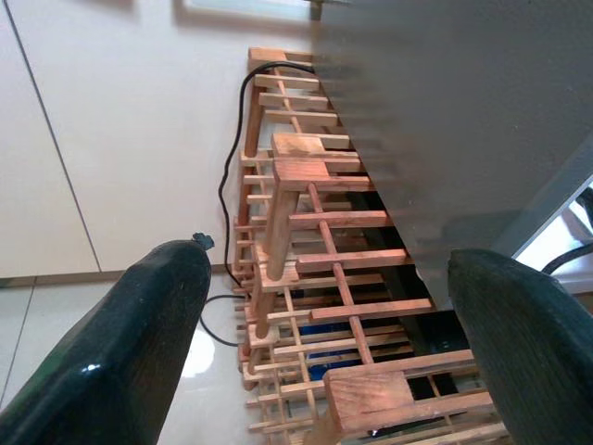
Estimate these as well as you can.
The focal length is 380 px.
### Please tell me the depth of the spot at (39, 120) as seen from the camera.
Roughly 54.6 cm

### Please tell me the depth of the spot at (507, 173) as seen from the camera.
Roughly 21.4 cm

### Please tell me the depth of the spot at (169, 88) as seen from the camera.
Roughly 54.8 cm

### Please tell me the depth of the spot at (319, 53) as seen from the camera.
Roughly 50.2 cm

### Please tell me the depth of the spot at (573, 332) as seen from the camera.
Roughly 6.1 cm

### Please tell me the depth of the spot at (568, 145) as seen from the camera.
Roughly 17.9 cm

